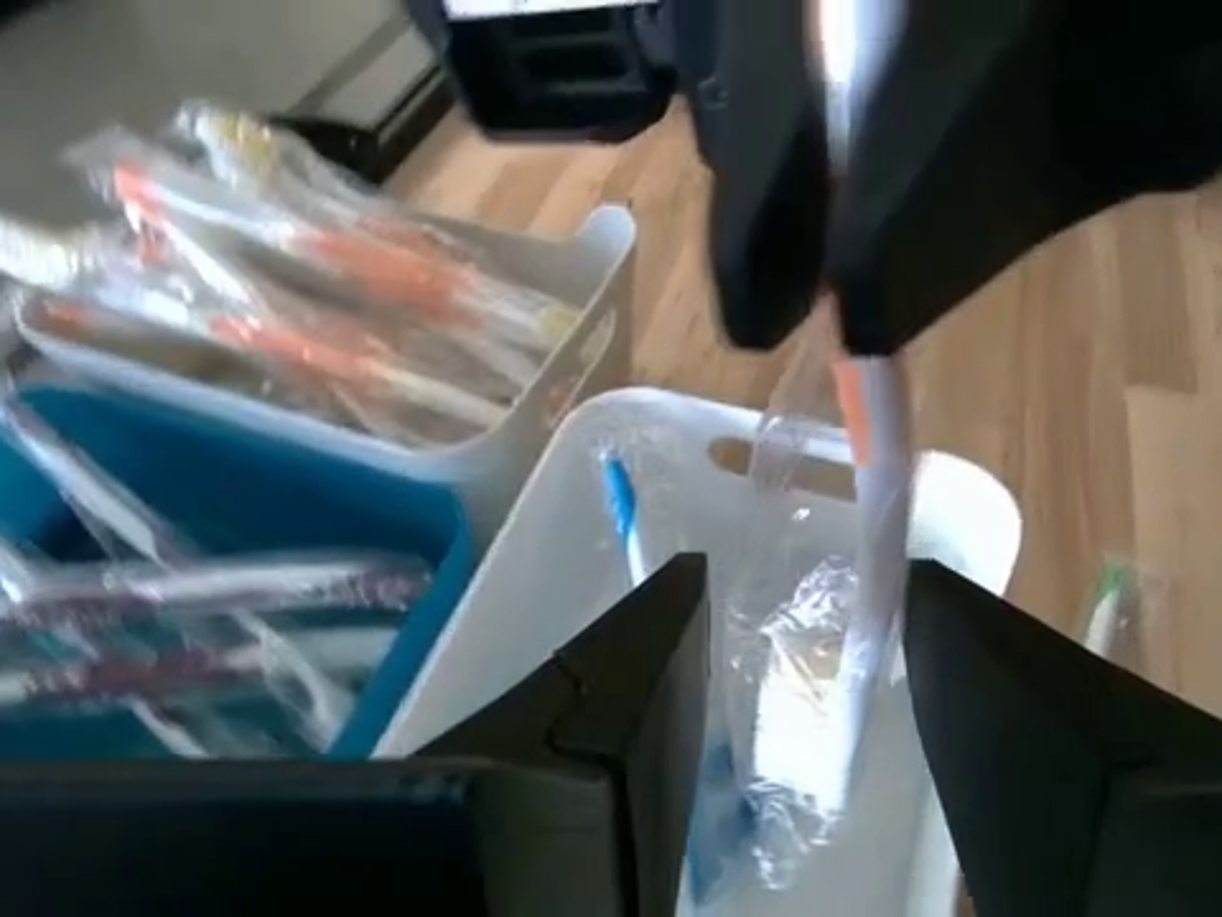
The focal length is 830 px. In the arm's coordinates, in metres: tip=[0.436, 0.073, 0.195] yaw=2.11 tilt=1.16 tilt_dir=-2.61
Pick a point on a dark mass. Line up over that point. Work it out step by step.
Dark mass: pixel (983, 154)
Spot straight below the gripper: (809, 608)
Gap right in the image ≈ 0.011 m
Gap up in the image ≈ 0.004 m
Image right, in the arm's axes = (cos(yaw), sin(yaw)) = (cos(2.11), sin(2.11)) = (-0.513, 0.858)
Image up, in the arm's axes = (-sin(yaw), cos(yaw)) = (-0.858, -0.513)
Move = gap right × image right + gap up × image up = 0.011 × (-0.513, 0.858) + 0.004 × (-0.858, -0.513) = (-0.009, 0.007) m
Target = tip + move = (0.436, 0.073) + (-0.009, 0.007) = (0.427, 0.080) m
Distance to move = √((-0.009)² + 0.007²) = 0.011 m
Lined up already (within 0.02 m)? 0.011 < 0.02, so yes
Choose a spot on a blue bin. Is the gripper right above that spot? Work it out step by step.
Blue bin: pixel (217, 510)
Spot straight below the gripper: (809, 608)
Gap right in the image ≈ -0.191 m
Gap up in the image ≈ 0.131 m
Image right, in the arm's axes = (cos(yaw), sin(yaw)) = (cos(2.11), sin(2.11)) = (-0.513, 0.858)
Image up, in the arm's axes = (-sin(yaw), cos(yaw)) = (-0.858, -0.513)
Move = gap right × image right + gap up × image up = -0.191 × (-0.513, 0.858) + 0.131 × (-0.858, -0.513) = (-0.014, -0.231) m
Target = tip + move = (0.436, 0.073) + (-0.014, -0.231) = (0.422, -0.158) m
Distance to move = √((-0.014)² + (-0.231)²) = 0.231 m
Lined up (within 0.02 m)? 0.231 ≥ 0.02, so no
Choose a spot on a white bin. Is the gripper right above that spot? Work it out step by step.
White bin: pixel (983, 510)
Spot straight below the gripper: (809, 608)
Gap right in the image ≈ 0.064 m
Gap up in the image ≈ 0.098 m
Image right, in the arm's axes = (cos(yaw), sin(yaw)) = (cos(2.11), sin(2.11)) = (-0.513, 0.858)
Image up, in the arm's axes = (-sin(yaw), cos(yaw)) = (-0.858, -0.513)
Move = gap right × image right + gap up × image up = 0.064 × (-0.513, 0.858) + 0.098 × (-0.858, -0.513) = (-0.117, 0.005) m
Target = tip + move = (0.436, 0.073) + (-0.117, 0.005) = (0.319, 0.078) m
Distance to move = √((-0.117)² + 0.005²) = 0.117 m
Lined up (within 0.02 m)? 0.117 ≥ 0.02, so no
